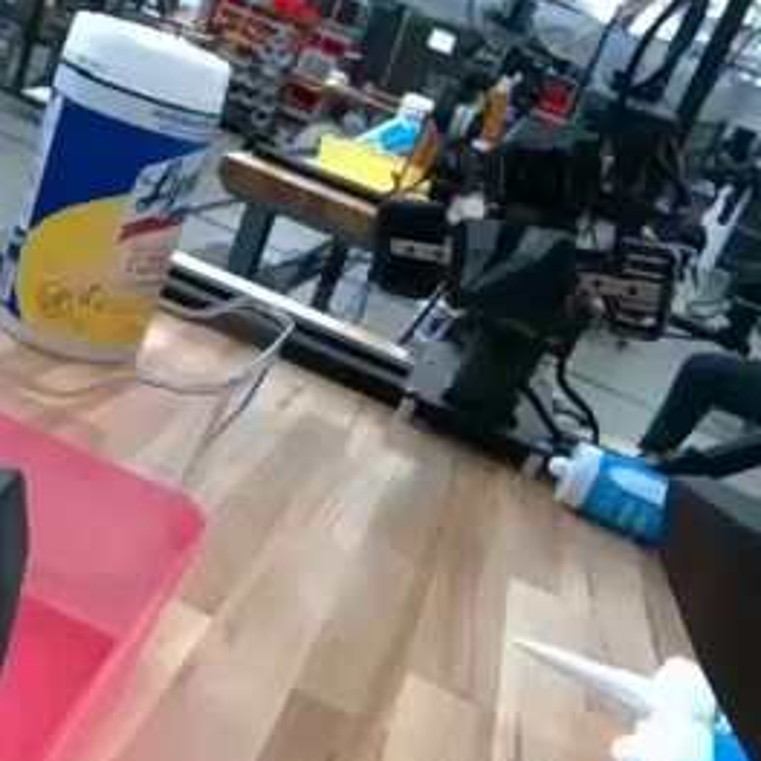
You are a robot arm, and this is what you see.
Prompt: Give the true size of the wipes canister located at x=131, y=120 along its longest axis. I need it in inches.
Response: 8.8 inches

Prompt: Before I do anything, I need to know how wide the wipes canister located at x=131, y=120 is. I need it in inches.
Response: 4.0 inches

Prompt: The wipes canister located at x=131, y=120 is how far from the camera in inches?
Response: 23.5 inches

